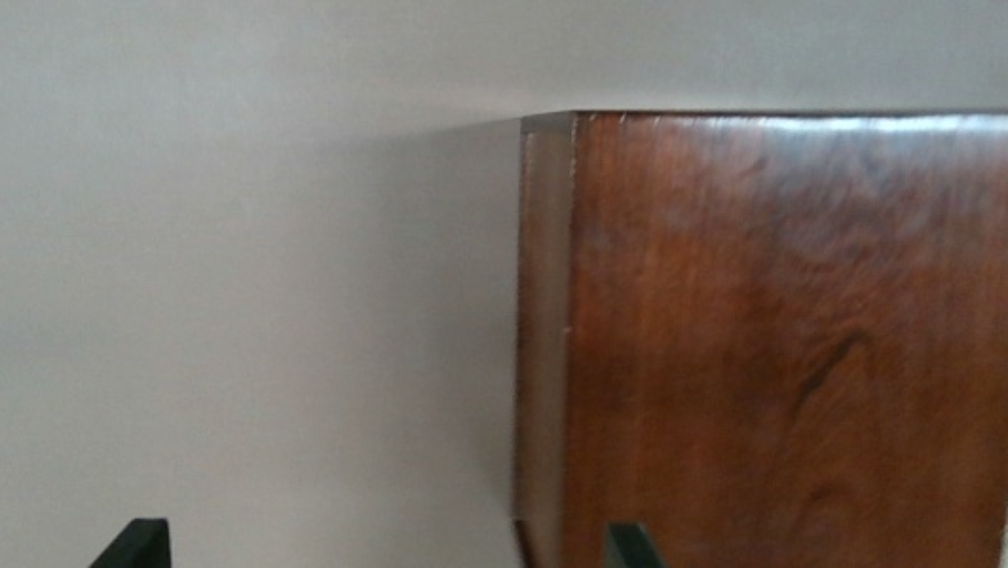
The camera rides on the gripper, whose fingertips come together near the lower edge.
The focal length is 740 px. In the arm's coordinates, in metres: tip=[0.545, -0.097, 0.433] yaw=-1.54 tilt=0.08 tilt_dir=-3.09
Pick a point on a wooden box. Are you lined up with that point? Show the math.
Wooden box: at (775, 340)
Going straight down, the gripper lands at: (419, 268)
Error right in the image ≈ 0.195 m
Error up in the image ≈ -0.010 m
Image right, in the arm's axes = (cos(yaw), sin(yaw)) = (cos(-1.54), sin(-1.54)) = (0.031, -1.000)
Image up, in the arm's axes = (-sin(yaw), cos(yaw)) = (1.000, 0.031)
Move = error right × image right + error up × image up = 0.195 × (0.031, -1.000) + (-0.010) × (1.000, 0.031) = (-0.004, -0.195) m
Target = tip + move = (0.545, -0.097) + (-0.004, -0.195) = (0.541, -0.292) m
Length of the move = √((-0.004)² + (-0.195)²) = 0.195 m
Lined up (within 0.02 m)? 0.195 ≥ 0.02, so no
